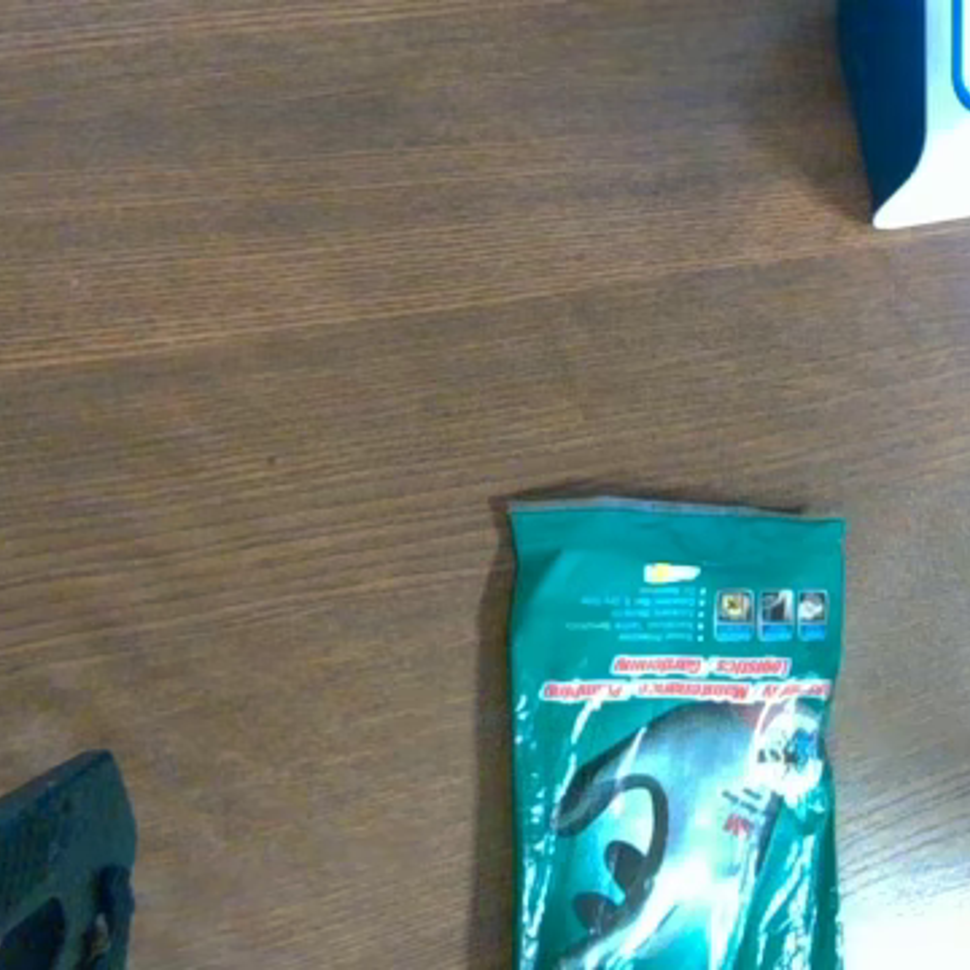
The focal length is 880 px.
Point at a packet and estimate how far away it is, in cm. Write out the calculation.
Position in the image: (677, 596)
Edges: (515, 734), (823, 734)
Size in the image = 823 − 515 = 308 px
Real size ≈ 12.4 cm
Distance from the camera = focal length × real size / size in the image = 880 × 12.4 / 308 = 35.4 cm
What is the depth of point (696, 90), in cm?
37.7
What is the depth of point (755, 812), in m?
0.344
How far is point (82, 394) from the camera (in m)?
0.312
